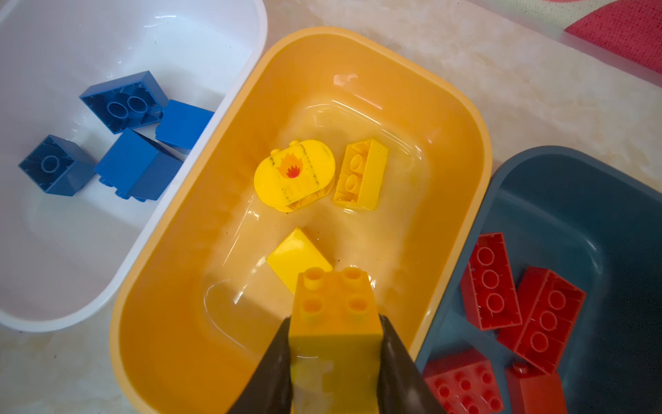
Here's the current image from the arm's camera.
Q: Find a yellow brick. Give the pixel, then the depth in m.
A: (336, 308), 0.08 metres
Q: Which has the larger distance to the camera, the spot at pixel (561, 265) or the spot at pixel (475, 237)?
A: spot at pixel (561, 265)
Q: The slate blue tub @ (573, 186) is how far from the camera, in m? Digits only.
A: 0.17
Q: What's the distance from my viewpoint to the spot at pixel (258, 49), in m? Digits only.
A: 0.15
Q: Give the depth of the white tub @ (90, 251) relative to the camera. Give it in m. Digits only.
A: 0.19
